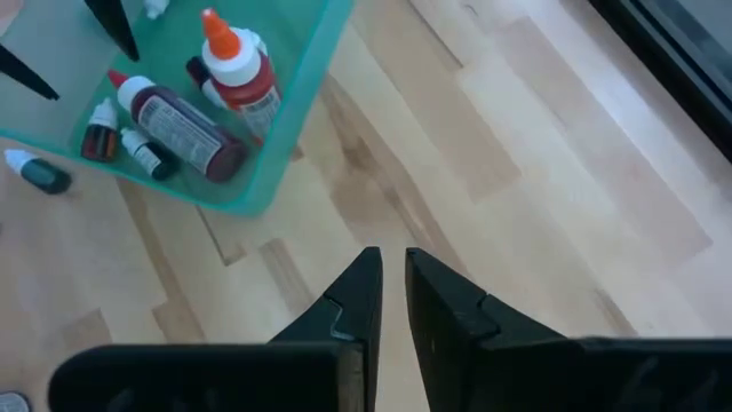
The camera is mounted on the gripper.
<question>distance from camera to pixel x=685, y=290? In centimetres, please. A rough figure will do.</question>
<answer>25 cm</answer>
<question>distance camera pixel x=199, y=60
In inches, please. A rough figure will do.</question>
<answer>11 in</answer>
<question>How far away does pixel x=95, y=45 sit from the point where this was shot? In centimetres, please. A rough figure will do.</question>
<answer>30 cm</answer>
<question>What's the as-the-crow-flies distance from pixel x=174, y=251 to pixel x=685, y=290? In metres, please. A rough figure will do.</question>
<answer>0.36 m</answer>
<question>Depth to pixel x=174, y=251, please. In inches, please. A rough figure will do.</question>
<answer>10 in</answer>
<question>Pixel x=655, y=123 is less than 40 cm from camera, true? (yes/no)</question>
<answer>yes</answer>
